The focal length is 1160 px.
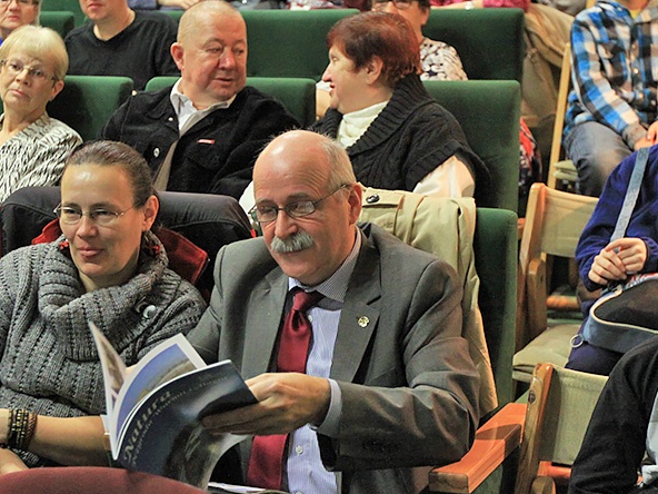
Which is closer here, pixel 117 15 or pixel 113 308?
pixel 113 308

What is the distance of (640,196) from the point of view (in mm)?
2501

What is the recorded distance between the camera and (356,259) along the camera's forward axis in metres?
1.86

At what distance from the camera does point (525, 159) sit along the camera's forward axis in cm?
339

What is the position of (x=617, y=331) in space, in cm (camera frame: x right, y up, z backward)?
(54, -16, -219)

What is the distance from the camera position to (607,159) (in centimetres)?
325

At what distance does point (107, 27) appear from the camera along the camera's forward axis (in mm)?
3812

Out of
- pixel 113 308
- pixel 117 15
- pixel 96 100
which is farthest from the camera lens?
pixel 117 15

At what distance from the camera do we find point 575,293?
11.5 feet

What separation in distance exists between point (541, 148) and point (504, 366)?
1963mm

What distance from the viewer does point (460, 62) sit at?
3.48 meters

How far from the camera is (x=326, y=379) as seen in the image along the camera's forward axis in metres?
1.59

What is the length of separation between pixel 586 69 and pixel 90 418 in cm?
217

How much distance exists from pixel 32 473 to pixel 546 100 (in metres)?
2.92

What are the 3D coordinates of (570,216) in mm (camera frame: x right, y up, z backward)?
(581, 73, -2804)

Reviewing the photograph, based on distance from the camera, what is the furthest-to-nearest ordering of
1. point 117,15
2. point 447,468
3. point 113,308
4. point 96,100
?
point 117,15, point 96,100, point 113,308, point 447,468

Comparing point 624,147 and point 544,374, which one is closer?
point 544,374

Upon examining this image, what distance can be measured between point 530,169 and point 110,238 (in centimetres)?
174

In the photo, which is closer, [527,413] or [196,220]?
[527,413]

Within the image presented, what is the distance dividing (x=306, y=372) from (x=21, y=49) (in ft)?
5.21

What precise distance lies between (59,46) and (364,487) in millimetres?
1791

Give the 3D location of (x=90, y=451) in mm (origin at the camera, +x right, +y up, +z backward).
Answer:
(-382, -327, -1851)

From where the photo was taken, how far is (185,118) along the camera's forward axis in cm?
291
